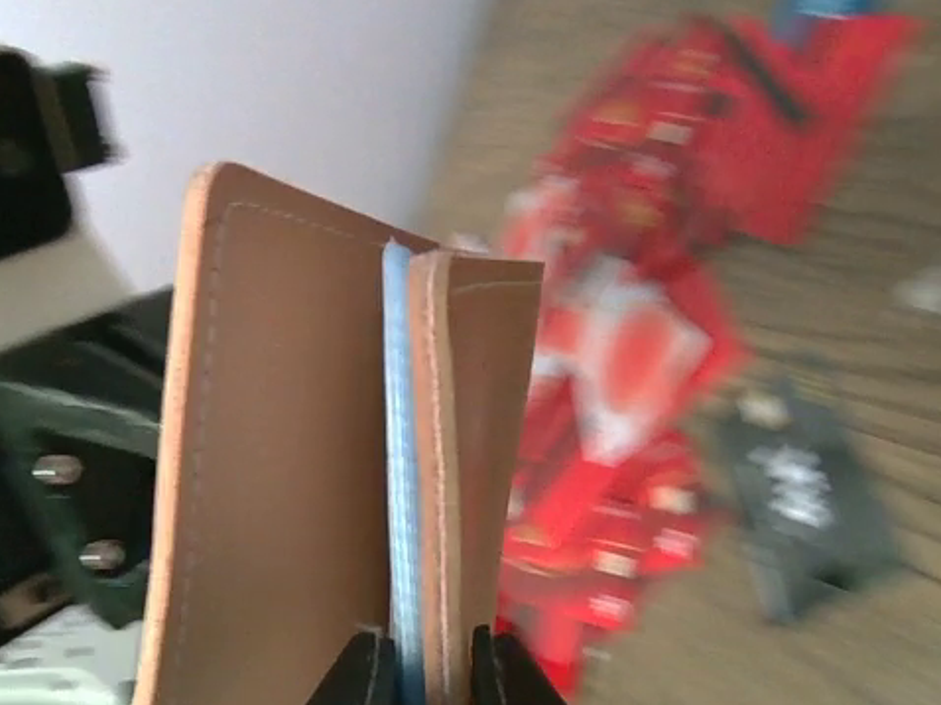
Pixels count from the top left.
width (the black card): 45 millimetres.
